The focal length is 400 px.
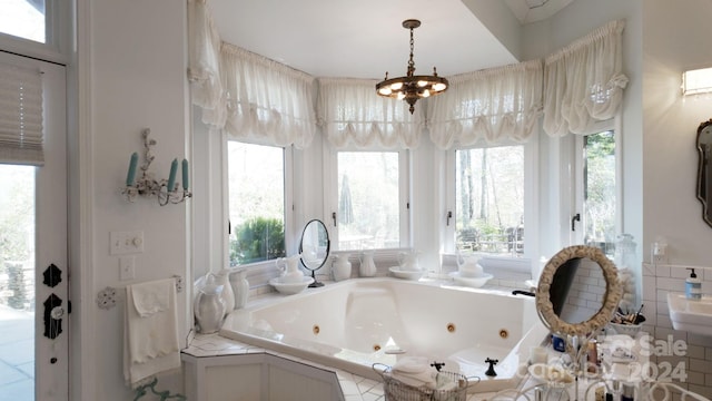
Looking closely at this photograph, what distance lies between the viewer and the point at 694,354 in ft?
6.99

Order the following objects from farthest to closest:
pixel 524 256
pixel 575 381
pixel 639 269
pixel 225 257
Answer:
pixel 524 256, pixel 225 257, pixel 639 269, pixel 575 381

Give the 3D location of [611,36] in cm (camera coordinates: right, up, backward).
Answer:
(162, 104, -253)

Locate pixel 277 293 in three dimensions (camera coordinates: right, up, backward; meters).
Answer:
(-0.62, -0.73, -3.14)

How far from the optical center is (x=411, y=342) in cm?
338

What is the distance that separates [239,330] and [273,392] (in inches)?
16.9

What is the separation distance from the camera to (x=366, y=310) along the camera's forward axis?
134 inches

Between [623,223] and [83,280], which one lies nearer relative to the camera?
[83,280]

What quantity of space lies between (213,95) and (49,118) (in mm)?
816

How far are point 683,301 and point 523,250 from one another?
4.70 ft

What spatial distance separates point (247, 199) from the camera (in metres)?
3.13

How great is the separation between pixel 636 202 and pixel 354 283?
2138 mm

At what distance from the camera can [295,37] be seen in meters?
2.70

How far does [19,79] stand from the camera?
162 cm

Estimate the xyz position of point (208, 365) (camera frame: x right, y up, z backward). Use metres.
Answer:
(-0.76, -0.85, -2.06)

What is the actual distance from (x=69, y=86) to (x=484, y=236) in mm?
3182

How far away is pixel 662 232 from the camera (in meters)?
2.24

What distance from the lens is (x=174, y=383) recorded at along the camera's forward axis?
6.77ft

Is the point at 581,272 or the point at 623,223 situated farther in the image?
the point at 623,223

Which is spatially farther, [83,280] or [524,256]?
[524,256]

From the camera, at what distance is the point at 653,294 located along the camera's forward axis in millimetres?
2254

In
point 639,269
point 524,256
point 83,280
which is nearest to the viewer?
point 83,280

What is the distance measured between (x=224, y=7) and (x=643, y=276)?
2.84 metres
